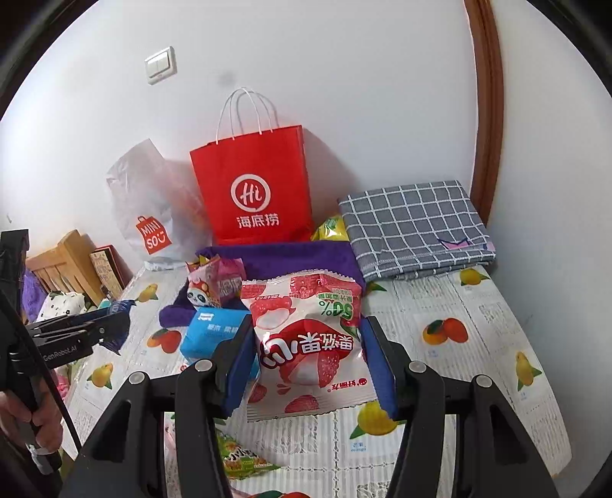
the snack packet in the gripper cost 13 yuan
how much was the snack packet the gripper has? 13 yuan
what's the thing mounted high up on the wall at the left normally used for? switching lights on and off
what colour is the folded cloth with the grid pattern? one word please grey
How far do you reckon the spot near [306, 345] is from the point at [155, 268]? 614 millimetres.
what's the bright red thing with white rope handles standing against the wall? it's a shopping bag with a round white logo on it.
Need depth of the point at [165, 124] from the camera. 443 millimetres.
